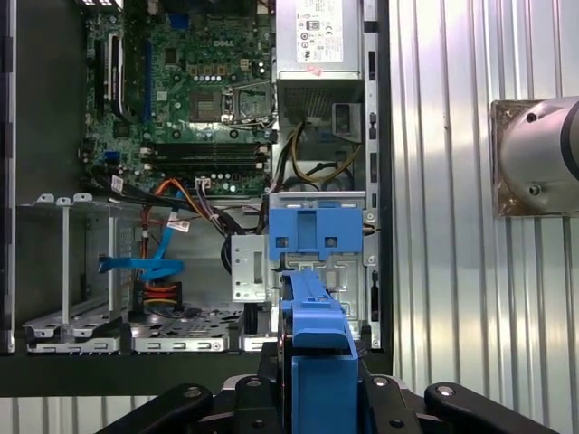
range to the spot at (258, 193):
18 inches
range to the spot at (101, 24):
18 inches
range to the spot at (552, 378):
19 inches
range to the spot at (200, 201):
16 inches
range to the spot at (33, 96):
14 inches
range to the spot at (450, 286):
19 inches
